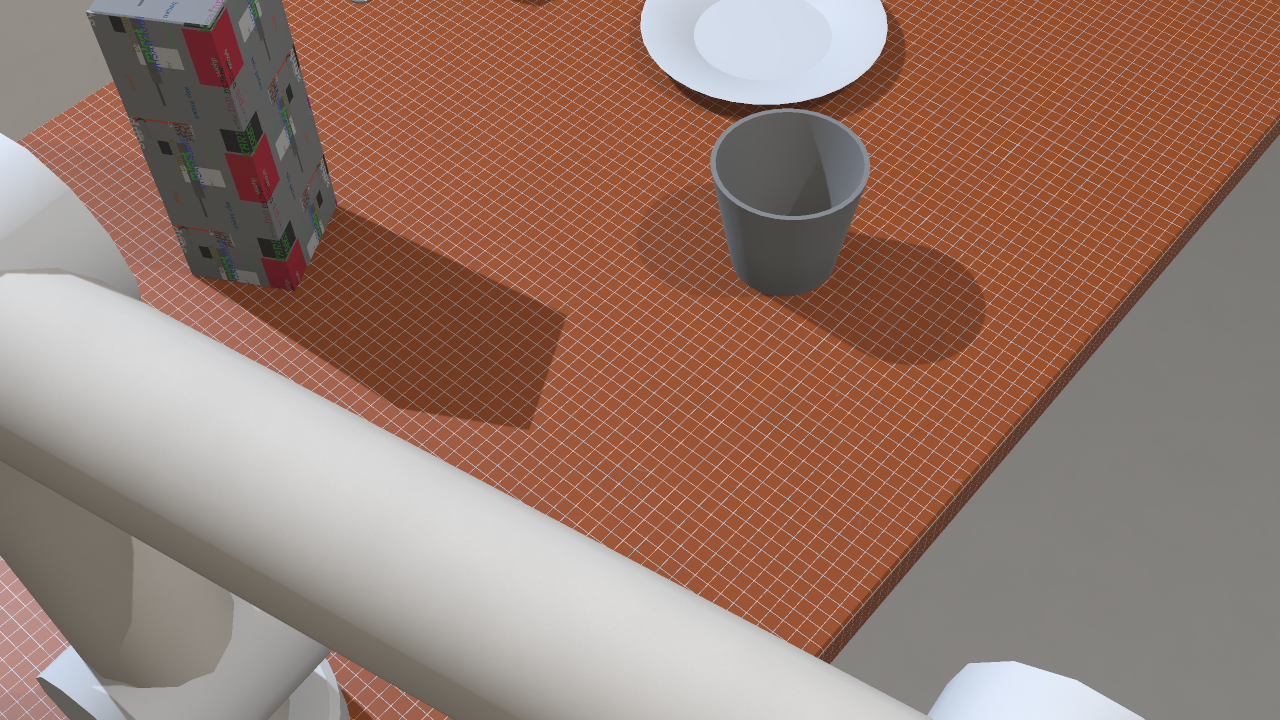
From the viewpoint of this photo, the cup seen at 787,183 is 86.6 cm away.
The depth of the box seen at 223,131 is 76.5 cm.
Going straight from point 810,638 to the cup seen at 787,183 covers 28.8 cm.
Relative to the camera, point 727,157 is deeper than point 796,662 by 44.7 cm.
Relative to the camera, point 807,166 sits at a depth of 85.5 cm.
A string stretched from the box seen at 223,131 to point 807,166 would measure 33.2 cm.
